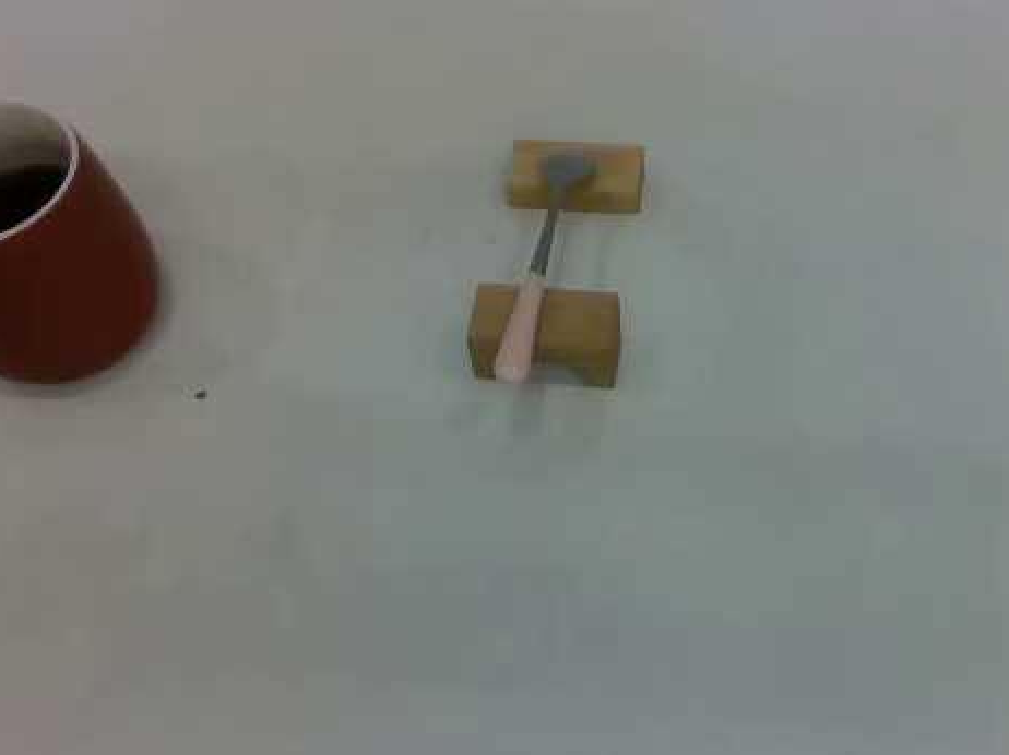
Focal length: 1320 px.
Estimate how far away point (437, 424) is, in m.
0.556
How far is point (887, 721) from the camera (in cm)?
49.6
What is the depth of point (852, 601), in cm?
51.9
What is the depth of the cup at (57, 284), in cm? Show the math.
Physical size ~ 10.7 cm
Endpoints: (57, 121), (57, 385)
Apparent size = 385 - 121 = 264 px
Depth = focal length * physical size / apparent size = 1320 * 10.7 / 264 = 53.5 cm
